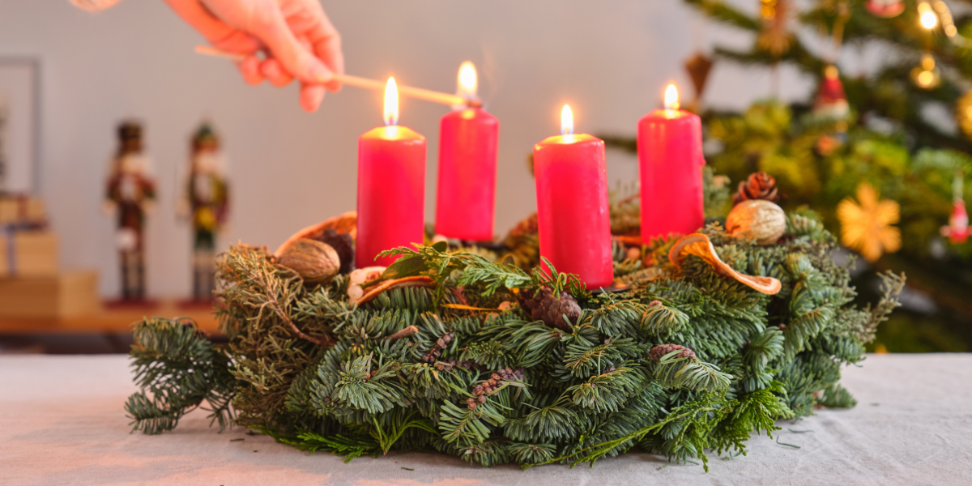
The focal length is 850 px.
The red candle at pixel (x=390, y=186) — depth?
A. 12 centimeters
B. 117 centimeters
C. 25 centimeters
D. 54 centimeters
D

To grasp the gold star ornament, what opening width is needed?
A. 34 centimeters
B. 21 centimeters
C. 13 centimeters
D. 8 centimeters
D

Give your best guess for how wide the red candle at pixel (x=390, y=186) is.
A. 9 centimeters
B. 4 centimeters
B

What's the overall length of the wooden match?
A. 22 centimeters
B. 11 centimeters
A

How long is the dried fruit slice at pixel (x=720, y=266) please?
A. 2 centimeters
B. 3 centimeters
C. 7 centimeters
C

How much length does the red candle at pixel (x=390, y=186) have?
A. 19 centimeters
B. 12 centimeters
B

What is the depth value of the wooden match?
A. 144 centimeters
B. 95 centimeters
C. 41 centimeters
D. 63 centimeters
D

